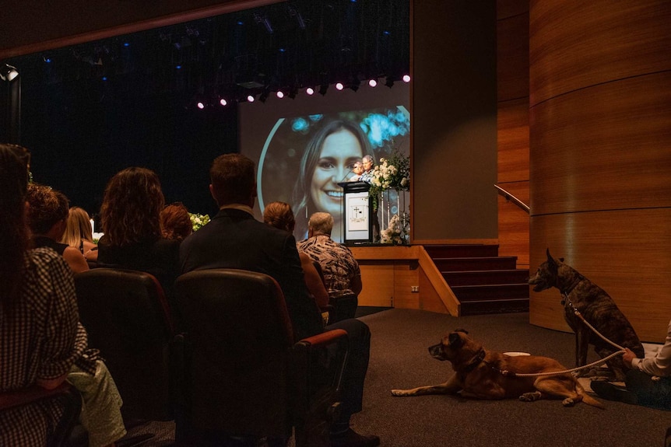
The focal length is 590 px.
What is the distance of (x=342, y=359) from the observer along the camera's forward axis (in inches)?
84.0

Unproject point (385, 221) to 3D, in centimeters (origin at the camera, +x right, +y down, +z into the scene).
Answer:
(78, -4, 920)

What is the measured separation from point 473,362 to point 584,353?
0.87 meters

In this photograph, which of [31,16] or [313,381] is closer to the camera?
[313,381]

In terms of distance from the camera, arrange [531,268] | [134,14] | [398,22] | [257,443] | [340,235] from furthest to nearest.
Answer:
1. [340,235]
2. [398,22]
3. [134,14]
4. [531,268]
5. [257,443]

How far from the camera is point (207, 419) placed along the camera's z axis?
1912 millimetres

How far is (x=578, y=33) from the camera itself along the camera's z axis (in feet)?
17.8

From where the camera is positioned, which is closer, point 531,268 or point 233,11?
point 531,268

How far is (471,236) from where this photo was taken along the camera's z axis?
8.70 meters

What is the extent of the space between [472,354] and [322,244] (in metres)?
1.31

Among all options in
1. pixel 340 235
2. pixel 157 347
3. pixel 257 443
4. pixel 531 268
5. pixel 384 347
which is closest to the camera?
pixel 157 347

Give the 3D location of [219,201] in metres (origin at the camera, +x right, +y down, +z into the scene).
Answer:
(-0.43, -0.08, 2.19)

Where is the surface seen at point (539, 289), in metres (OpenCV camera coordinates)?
(1.40, 0.45, 4.06)

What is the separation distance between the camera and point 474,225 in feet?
28.5

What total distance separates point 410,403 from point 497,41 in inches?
266

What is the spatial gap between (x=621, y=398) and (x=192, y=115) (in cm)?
1203

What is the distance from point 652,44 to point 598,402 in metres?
3.26

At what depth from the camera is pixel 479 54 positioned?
340 inches

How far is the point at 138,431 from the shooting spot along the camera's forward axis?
2768 mm

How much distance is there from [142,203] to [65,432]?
112cm

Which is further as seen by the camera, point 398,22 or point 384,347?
point 398,22

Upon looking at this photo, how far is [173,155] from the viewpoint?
13.5m

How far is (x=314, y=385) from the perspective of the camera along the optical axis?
203cm
